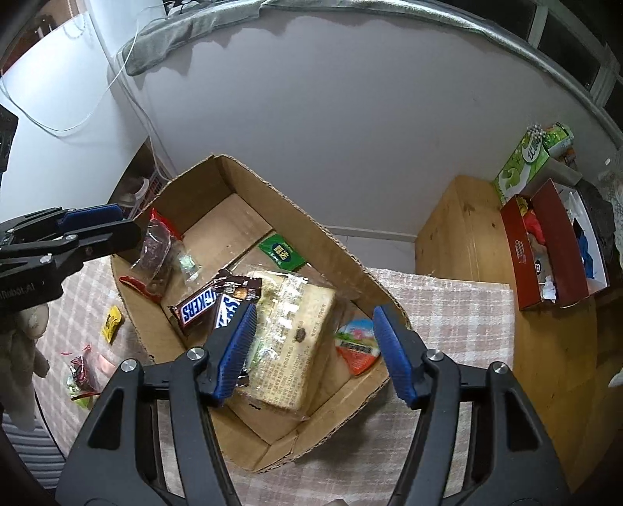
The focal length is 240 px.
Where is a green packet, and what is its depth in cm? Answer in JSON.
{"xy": [281, 253], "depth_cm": 23.8}
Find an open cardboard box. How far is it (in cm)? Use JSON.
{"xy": [331, 249], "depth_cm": 18.8}
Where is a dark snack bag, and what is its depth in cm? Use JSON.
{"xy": [153, 249], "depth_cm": 20.3}
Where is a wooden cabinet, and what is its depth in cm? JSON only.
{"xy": [467, 229], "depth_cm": 53.7}
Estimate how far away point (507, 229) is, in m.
0.498
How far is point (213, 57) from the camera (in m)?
0.377
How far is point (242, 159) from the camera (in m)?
0.686
